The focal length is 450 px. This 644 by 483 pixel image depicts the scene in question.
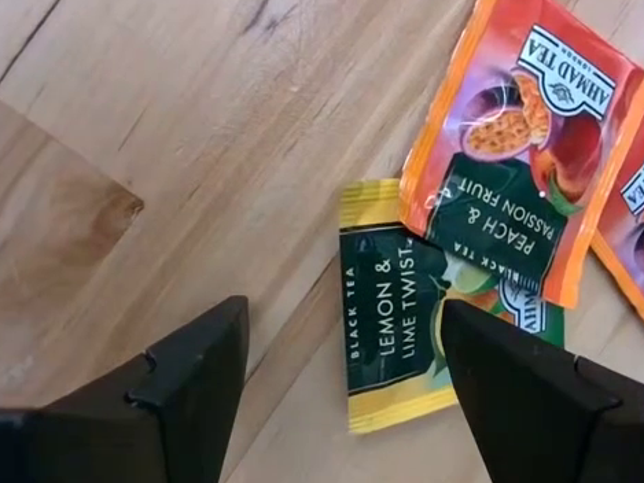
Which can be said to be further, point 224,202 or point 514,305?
point 514,305

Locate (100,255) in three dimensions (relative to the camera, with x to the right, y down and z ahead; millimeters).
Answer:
(-46, 3, 90)

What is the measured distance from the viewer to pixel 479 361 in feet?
0.288

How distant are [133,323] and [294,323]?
1.43 inches

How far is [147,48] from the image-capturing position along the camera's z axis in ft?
0.281

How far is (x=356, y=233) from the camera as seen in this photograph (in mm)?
107

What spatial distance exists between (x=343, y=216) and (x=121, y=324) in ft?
0.181

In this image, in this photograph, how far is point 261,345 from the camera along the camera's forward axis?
10.6cm

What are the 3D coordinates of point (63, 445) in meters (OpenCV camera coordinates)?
(-0.022, 0.017, 0.037)

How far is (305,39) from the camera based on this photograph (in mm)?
95

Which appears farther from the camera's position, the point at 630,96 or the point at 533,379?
the point at 630,96

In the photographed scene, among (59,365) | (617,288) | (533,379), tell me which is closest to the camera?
(533,379)

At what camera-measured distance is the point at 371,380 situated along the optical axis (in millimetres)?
114

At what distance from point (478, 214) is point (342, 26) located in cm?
5.7

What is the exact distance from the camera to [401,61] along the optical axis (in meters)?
0.103

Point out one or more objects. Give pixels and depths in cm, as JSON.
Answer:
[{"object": "orange peach packet", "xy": [516, 144], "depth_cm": 11.6}, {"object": "yellow lemon packet", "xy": [400, 336], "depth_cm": 11.5}]

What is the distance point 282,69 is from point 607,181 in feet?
0.326

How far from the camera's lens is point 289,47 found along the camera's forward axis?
0.094 metres
